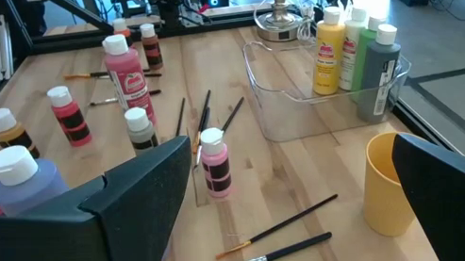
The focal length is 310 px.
Cutting away the image from the top down, is the orange cup gone before the yellow paint bottle at [330, 29]?
Options: yes | no
Answer: no
Suppose the picture is drawn on a screen starting at its bottom row. Which shows up first, the orange cup or the yellow paint bottle at [330, 29]?
Options: the orange cup | the yellow paint bottle
Answer: the orange cup
After a quarter turn to the right, which edge would the orange cup be closer to, the bottom or top?
Options: top | bottom
Answer: bottom
Listing them left to right as the camera sees them, which should I name first, the white cap at [11, 163] or the yellow paint bottle at [330, 29]?
Options: the white cap | the yellow paint bottle
Answer: the white cap
Between the white cap at [11, 163] and the orange cup, which would max() with key set to pixel x return, the white cap at [11, 163] or the orange cup?
Options: the white cap | the orange cup
Answer: the orange cup
If this photo were converted to a disparity image with closer points shown lighter, which would be darker, the yellow paint bottle at [330, 29] or the orange cup?
Options: the orange cup | the yellow paint bottle
Answer: the yellow paint bottle
